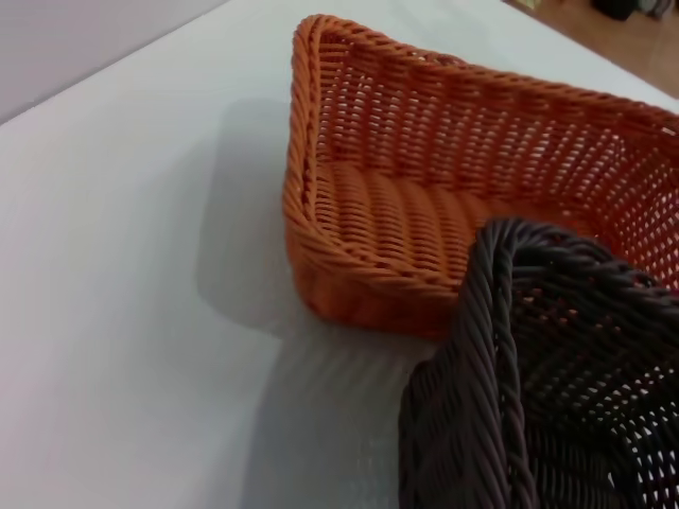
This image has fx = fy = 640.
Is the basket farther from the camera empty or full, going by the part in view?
It looks empty in the part that's in view.
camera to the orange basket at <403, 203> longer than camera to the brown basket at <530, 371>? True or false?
true
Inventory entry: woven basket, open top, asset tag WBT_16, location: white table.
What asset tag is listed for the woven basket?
WBT_16
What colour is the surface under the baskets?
The surface is white.
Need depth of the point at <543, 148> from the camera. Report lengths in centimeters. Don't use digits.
forty-seven centimetres
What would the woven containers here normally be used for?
They're normally used for holding or storing loose items.
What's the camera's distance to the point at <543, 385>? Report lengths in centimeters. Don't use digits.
thirty-six centimetres
